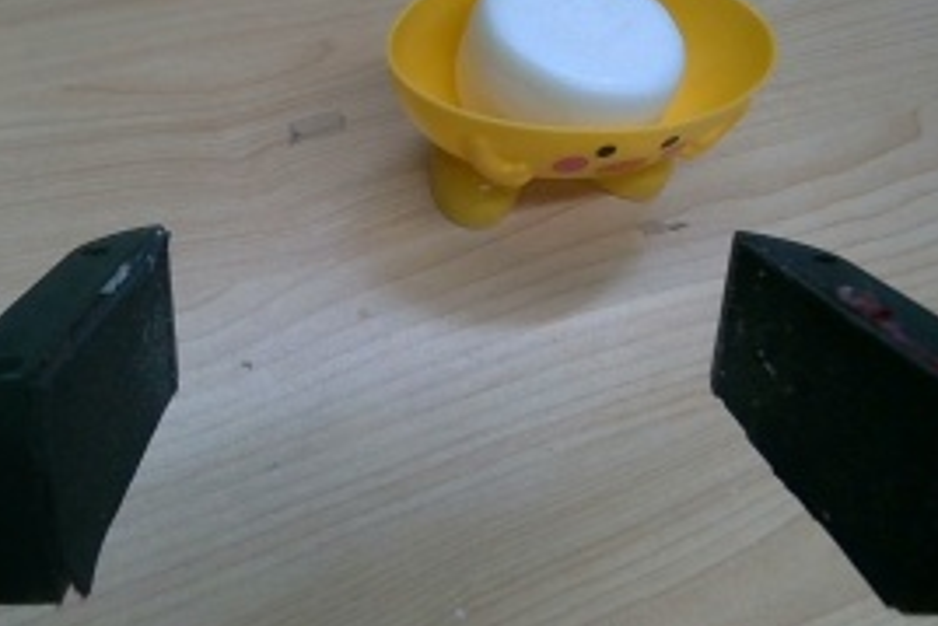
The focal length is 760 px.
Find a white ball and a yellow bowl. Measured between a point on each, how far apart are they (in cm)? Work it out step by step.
White ball: at (575, 47), depth ≈ 21.4 cm
Yellow bowl: at (498, 152), depth ≈ 21.5 cm
Difference across the image ≈ 3.7 cm
Depth difference = 21.5 - 21.4 = 0.1 cm
Distance = √(difference across the image² + depth difference²) = √(3.7² + 0.1²) = 3.7 cm
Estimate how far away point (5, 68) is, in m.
0.268
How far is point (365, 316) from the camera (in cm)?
23.1
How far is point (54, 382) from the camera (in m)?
0.067
